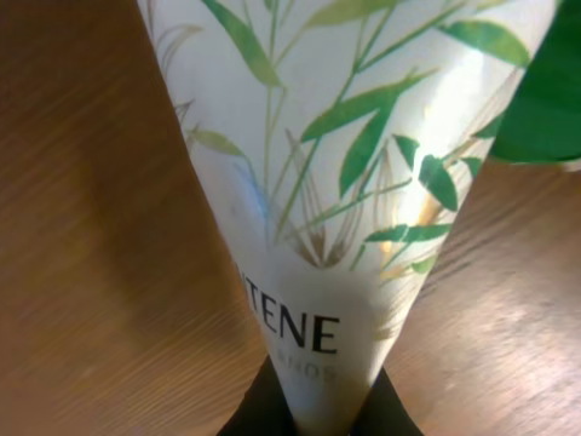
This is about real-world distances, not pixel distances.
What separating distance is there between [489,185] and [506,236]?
0.03 metres

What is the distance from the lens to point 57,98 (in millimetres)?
200

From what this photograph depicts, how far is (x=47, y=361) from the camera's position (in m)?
0.22

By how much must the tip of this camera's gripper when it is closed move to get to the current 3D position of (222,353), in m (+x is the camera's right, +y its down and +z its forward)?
(-0.045, 0.042, 0.130)

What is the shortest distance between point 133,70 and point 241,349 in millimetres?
157

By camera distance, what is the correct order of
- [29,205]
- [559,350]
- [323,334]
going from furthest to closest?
[559,350] > [29,205] > [323,334]

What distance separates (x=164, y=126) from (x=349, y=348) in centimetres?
17.1

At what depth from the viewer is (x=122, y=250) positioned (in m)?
0.21

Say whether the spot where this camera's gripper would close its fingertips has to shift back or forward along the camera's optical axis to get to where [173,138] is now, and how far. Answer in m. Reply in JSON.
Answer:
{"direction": "forward", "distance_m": 0.110}

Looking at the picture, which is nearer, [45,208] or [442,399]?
[45,208]

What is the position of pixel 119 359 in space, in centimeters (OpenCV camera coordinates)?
(-9.5, 7.8, 22.4)

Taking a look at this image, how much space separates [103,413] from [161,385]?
37 mm

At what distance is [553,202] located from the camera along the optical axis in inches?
8.39

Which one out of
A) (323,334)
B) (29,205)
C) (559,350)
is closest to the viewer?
(323,334)

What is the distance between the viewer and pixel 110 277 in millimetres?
216

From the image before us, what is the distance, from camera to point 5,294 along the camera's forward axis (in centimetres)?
21.7

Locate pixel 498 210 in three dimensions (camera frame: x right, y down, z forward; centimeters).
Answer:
(11.7, -0.4, 21.4)

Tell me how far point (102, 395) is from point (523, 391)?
9.90 inches

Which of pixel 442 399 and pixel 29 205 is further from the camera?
pixel 442 399

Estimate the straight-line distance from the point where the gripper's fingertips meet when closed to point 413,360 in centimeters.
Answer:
15.7

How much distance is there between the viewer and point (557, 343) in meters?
0.23

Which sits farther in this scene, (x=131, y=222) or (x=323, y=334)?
(x=131, y=222)

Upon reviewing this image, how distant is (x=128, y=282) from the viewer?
8.54 inches

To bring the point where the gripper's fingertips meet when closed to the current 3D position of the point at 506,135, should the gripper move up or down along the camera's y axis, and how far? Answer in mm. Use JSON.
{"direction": "up", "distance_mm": 79}

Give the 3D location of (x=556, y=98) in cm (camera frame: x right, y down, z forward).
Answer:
(13.7, -6.2, 19.2)

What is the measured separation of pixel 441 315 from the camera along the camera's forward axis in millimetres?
224

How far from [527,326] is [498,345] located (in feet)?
0.07
